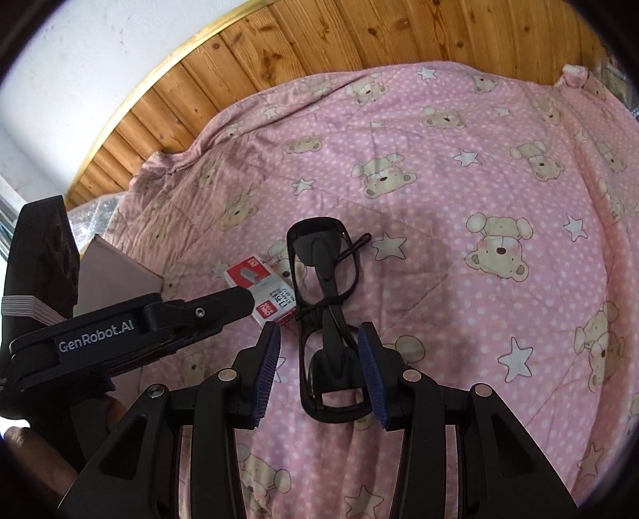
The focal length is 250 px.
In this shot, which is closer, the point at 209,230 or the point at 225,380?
the point at 225,380

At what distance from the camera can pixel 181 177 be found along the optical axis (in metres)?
0.443

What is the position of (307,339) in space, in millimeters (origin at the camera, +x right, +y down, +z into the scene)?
(-7, 53, 168)

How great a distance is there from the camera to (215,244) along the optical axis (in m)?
0.279

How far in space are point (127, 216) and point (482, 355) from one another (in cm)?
66.1

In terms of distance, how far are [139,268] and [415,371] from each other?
12.57 inches

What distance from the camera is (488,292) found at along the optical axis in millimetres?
136

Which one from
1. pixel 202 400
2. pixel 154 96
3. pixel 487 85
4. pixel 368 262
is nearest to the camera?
pixel 202 400

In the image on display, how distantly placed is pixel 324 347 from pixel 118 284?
0.257 meters

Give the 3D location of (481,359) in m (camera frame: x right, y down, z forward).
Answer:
(0.102, 0.059, 0.119)

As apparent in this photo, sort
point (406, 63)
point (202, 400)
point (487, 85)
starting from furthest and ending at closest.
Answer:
point (406, 63)
point (487, 85)
point (202, 400)

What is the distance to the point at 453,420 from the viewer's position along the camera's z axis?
0.061m

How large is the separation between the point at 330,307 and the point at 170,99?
496mm

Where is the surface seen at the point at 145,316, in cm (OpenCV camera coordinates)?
(-6.4, 1.9, 7.4)

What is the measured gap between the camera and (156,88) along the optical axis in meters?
0.310

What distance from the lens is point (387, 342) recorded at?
5.95 inches

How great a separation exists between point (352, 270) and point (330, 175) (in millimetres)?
121

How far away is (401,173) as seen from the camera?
8.50 inches

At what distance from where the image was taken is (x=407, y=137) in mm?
237

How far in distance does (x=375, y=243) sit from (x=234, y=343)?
0.479ft

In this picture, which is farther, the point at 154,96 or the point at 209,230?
the point at 154,96

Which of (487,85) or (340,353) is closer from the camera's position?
(340,353)

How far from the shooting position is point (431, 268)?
0.534 ft
